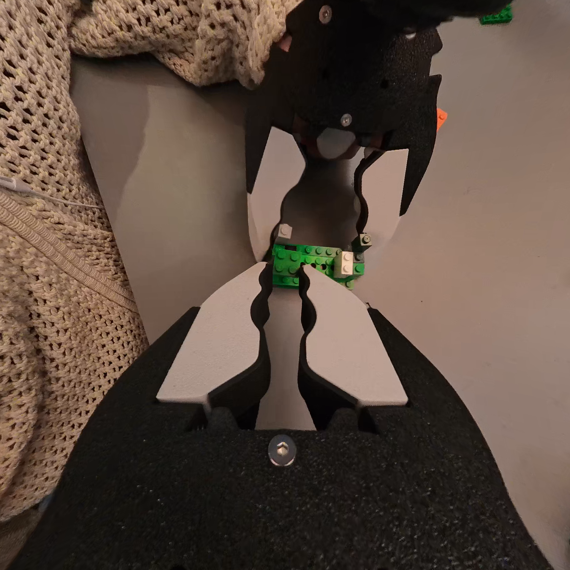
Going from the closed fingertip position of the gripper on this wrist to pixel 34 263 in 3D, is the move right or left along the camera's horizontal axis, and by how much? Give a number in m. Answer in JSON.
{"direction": "left", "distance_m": 0.168}

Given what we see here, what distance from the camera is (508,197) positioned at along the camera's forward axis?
22.3 centimetres

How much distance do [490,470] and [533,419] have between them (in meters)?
0.22

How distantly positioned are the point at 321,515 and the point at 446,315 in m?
0.21

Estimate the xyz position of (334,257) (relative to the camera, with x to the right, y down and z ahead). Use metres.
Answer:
(0.037, -0.021, 0.179)

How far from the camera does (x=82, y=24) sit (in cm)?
19.2

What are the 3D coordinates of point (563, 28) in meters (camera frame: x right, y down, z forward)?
(0.303, -0.279, 0.260)

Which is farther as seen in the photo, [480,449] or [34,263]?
[34,263]

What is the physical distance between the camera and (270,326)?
0.19m

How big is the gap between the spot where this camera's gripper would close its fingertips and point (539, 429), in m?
0.24

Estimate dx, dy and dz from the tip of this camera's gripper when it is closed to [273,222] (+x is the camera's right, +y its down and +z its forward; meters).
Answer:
(-0.008, -0.033, 0.023)

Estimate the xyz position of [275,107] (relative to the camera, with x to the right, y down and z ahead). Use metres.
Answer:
(-0.005, -0.098, 0.132)

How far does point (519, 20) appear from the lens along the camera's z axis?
10.16 inches

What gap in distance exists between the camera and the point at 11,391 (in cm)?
14.9

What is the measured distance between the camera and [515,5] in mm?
261

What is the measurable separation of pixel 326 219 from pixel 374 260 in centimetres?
5.5

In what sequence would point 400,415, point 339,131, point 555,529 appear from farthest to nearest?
point 555,529 → point 339,131 → point 400,415

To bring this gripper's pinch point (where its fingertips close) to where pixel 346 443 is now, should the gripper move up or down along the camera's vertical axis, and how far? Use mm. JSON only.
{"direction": "down", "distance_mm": 43}

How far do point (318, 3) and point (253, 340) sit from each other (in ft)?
0.49

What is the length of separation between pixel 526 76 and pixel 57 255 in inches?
18.25

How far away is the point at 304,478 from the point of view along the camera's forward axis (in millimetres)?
45

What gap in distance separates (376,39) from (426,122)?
0.05m

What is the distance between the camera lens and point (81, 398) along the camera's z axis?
21.5cm

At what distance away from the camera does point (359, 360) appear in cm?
7.3

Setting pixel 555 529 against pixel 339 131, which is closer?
pixel 339 131

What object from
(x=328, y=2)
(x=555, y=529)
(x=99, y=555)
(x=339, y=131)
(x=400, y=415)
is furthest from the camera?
(x=555, y=529)
